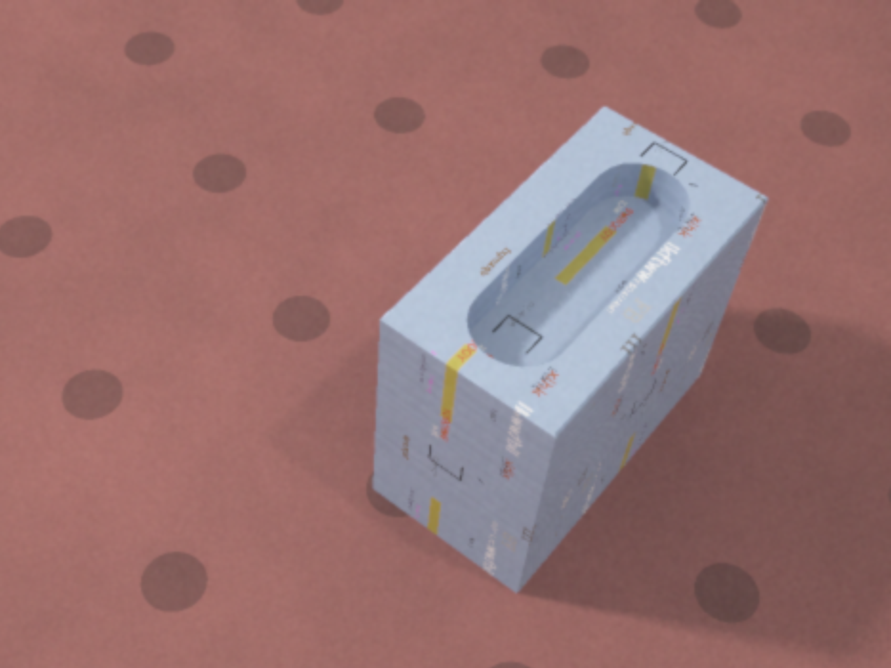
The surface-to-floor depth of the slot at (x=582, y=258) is 10 mm.
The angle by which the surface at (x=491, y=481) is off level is 90°.
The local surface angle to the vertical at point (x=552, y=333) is 90°.
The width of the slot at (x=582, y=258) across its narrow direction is 21 mm.
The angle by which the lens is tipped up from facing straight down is 37°.
